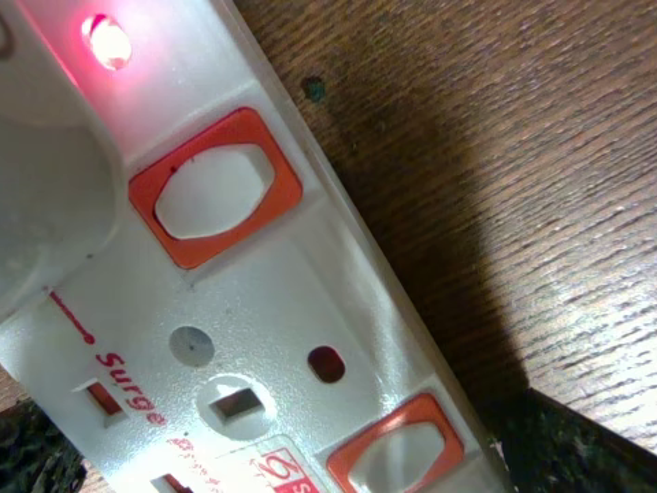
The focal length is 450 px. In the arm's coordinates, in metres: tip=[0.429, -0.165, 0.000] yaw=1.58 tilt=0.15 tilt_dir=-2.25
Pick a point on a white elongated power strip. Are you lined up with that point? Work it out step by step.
White elongated power strip: at (226, 360)
Going straight down, the gripper lands at: (299, 408)
Offset right in the image ≈ -0.009 m
Offset up in the image ≈ 0.024 m
Image right, in the arm's axes = (cos(yaw), sin(yaw)) = (cos(1.58), sin(1.58)) = (-0.009, 1.000)
Image up, in the arm's axes = (-sin(yaw), cos(yaw)) = (-1.000, -0.009)
Move = offset right * image right + offset up * image up = -0.009 * (-0.009, 1.000) + 0.024 * (-1.000, -0.009) = (-0.024, -0.009) m
New position = tip + move = (0.429, -0.165) + (-0.024, -0.009) = (0.405, -0.174) m
Length of the move = sqrt((-0.024)^2 + (-0.009)^2) = 0.026 m
Lined up (within 0.02 m)? 0.026 >= 0.02, so no
